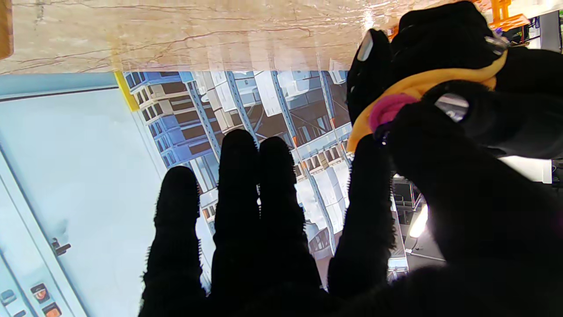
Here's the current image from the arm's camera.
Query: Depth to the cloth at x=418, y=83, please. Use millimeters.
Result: Roughly 116 millimeters.
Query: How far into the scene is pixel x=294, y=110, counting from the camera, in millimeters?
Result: About 685 millimeters.
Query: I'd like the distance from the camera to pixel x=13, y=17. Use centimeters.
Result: Maybe 19 centimeters.
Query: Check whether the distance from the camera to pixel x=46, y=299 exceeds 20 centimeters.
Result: yep
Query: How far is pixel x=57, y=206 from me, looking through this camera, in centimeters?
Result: Approximately 32 centimeters.
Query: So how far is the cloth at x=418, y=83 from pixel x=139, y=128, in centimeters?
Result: ~41 centimeters
